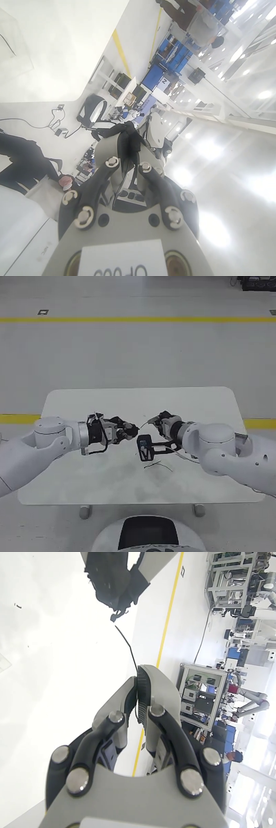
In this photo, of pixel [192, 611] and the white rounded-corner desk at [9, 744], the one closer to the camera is the white rounded-corner desk at [9, 744].
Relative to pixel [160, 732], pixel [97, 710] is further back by 0.47 meters.
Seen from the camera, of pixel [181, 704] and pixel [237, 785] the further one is pixel [237, 785].
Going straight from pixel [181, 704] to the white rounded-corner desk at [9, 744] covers 3.23 meters.
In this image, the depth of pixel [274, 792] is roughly 5.04 meters.
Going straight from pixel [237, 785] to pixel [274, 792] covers 0.99 meters.
